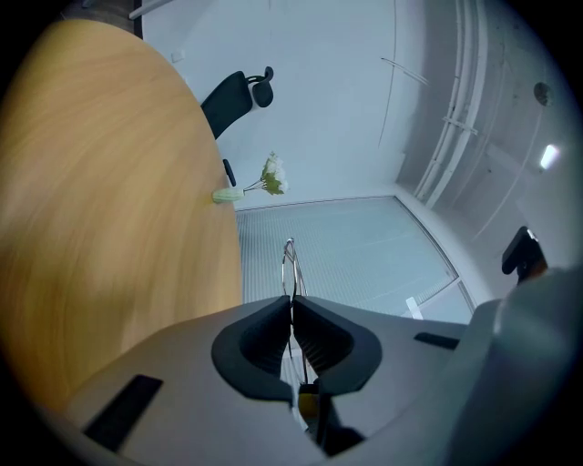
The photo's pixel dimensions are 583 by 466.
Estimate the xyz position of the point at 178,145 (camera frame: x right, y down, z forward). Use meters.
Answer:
(-0.306, -0.232, 0.277)

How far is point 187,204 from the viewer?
0.325m

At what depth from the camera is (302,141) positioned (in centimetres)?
111.6

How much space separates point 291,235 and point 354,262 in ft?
1.609

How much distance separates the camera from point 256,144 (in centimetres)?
106.1

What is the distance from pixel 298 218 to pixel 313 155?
25.77 inches

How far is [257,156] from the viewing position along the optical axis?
1.136 meters

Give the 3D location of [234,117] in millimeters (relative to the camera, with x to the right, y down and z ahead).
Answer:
(-426, -846, 823)

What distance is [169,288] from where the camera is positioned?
0.220 meters

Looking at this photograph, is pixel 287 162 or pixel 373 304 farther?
pixel 287 162

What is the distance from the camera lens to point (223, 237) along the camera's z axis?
0.576 m

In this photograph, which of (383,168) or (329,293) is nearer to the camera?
(329,293)

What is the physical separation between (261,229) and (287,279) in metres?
0.459

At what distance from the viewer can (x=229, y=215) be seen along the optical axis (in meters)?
0.682

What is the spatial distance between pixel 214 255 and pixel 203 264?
0.285 feet

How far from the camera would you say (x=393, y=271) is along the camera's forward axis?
2.625 ft

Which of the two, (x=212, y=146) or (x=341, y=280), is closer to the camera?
(x=212, y=146)
